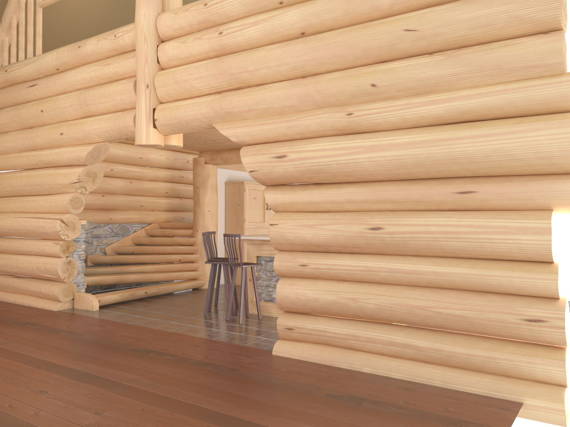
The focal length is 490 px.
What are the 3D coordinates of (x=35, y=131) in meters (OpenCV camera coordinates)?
(-4.39, -1.45, 8.69)

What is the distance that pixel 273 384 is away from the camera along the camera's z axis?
4.61 m

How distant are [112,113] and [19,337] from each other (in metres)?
3.45

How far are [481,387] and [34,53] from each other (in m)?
10.6

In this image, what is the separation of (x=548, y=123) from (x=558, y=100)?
228 millimetres

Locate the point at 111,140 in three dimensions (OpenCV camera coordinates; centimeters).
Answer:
(-272, -114, 772)

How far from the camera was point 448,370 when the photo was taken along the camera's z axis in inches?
181

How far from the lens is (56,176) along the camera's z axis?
845 centimetres

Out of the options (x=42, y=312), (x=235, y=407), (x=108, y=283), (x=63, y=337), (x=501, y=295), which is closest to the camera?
(x=235, y=407)

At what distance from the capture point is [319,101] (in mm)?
5469

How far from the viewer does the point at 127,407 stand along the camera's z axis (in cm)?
404

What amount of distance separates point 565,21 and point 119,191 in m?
8.81

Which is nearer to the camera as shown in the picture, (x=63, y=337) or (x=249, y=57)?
(x=249, y=57)

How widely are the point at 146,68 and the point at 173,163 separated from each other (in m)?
5.03

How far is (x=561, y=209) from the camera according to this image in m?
4.24

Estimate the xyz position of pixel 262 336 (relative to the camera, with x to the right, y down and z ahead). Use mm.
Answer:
(-297, 1618, 6506)

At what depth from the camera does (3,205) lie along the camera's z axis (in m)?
9.50

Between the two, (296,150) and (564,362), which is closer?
(564,362)

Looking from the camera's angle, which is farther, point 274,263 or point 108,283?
point 108,283

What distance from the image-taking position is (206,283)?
1090 cm

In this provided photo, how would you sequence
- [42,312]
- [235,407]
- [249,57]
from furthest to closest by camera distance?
[42,312] → [249,57] → [235,407]

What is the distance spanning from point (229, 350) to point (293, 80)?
3.23 meters

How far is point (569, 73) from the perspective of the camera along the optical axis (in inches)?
164
